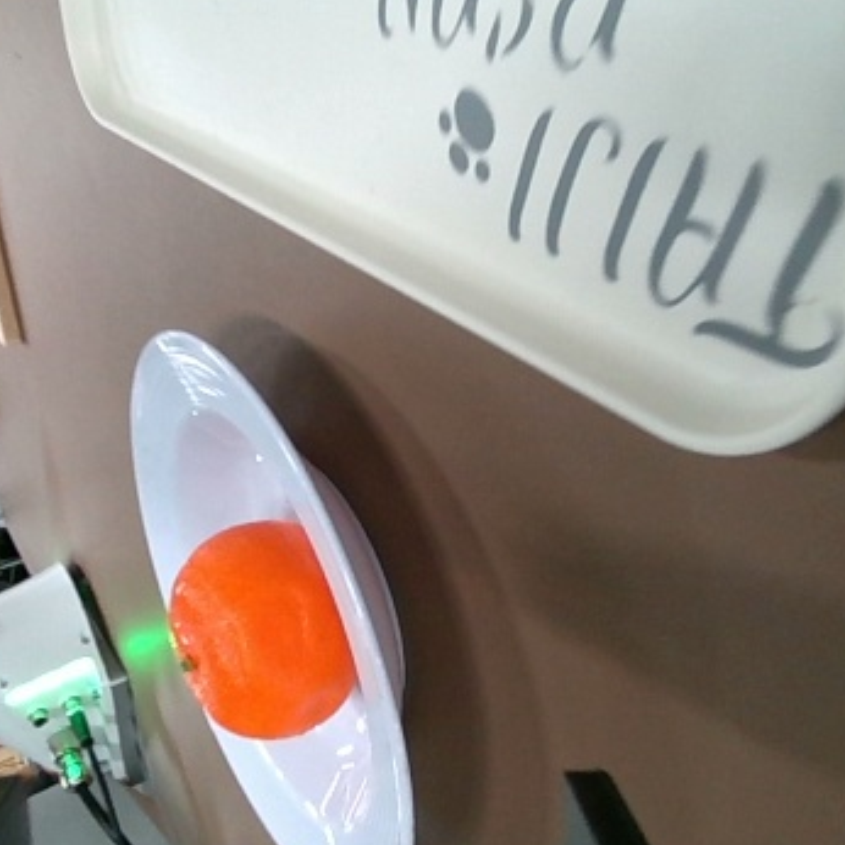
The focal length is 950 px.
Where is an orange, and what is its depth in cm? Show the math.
Pixel: (252, 611)
Edges: (224, 530), (292, 734)
Apparent span = √((292 − 224)² + (734 − 530)²) = 215 px
Real span ≈ 7.2 cm
Depth = focal length × real span ÷ apparent span = 950 × 7.2 ÷ 215 = 31.8 cm
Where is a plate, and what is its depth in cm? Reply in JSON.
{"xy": [330, 790], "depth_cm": 35.4}
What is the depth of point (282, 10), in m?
0.262
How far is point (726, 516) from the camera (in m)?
0.177
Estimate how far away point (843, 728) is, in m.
0.167
